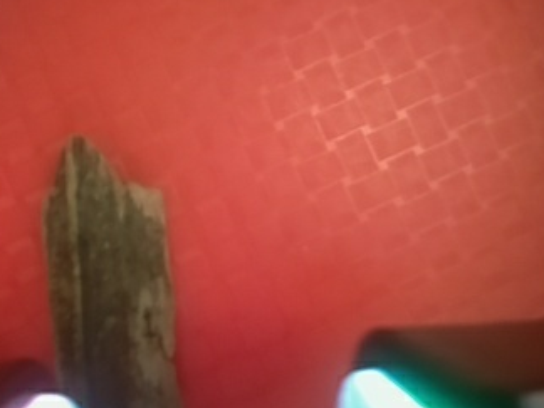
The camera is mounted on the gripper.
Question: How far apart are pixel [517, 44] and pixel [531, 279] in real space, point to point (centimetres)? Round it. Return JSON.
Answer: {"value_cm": 6}

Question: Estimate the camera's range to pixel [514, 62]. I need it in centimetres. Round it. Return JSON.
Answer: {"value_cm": 14}

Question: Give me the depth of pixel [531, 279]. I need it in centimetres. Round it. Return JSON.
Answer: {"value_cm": 14}

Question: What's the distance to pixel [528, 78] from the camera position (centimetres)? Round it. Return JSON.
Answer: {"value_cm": 14}

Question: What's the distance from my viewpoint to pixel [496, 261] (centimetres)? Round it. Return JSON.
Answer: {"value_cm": 14}

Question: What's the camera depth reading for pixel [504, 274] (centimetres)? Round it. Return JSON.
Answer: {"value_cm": 14}

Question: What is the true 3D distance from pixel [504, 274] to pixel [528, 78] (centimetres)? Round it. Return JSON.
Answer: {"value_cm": 5}

